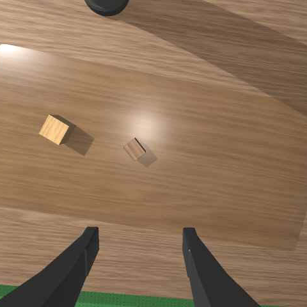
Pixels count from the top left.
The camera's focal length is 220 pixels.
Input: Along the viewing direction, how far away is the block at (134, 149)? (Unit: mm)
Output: 426 mm.
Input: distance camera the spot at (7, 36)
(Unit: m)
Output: 0.413 m.
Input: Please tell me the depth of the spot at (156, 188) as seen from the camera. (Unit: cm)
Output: 46.6 cm.
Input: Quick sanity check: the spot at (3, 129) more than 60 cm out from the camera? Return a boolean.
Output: False
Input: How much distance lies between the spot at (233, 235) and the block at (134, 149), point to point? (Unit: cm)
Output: 29.9 cm.
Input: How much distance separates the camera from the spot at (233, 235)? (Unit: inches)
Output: 19.2 in.
